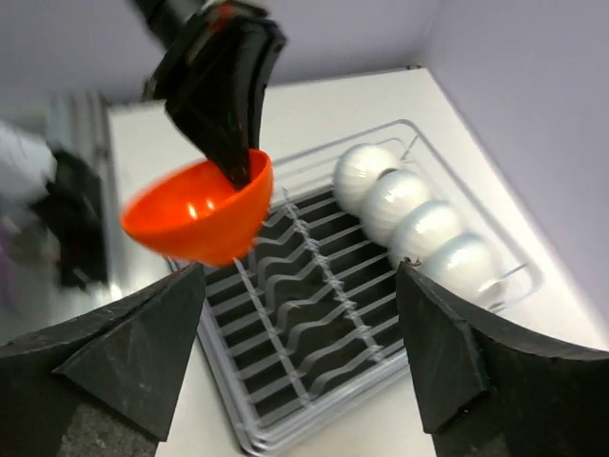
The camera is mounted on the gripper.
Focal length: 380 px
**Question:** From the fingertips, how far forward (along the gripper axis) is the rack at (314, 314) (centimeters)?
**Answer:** Around 15.2 cm.

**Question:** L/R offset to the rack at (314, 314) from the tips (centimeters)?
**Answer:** Right by 0.8 cm.

